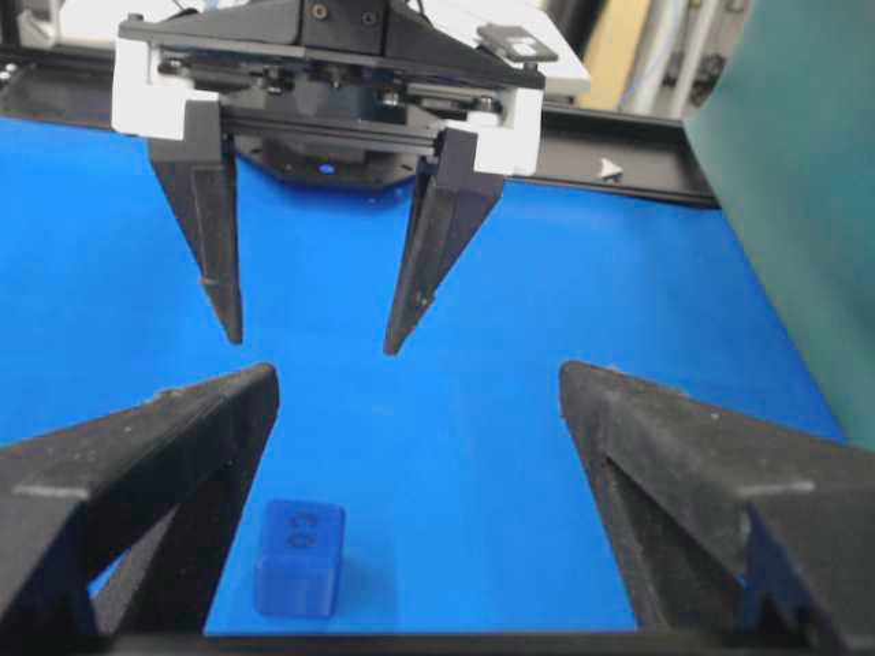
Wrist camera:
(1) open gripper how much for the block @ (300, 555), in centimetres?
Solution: About 3.6 centimetres, judging by the image.
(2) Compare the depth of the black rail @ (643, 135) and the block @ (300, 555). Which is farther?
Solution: The black rail.
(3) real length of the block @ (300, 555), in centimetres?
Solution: I make the block @ (300, 555) about 5.3 centimetres.
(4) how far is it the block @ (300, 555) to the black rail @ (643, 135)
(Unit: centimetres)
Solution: I get 69.3 centimetres.
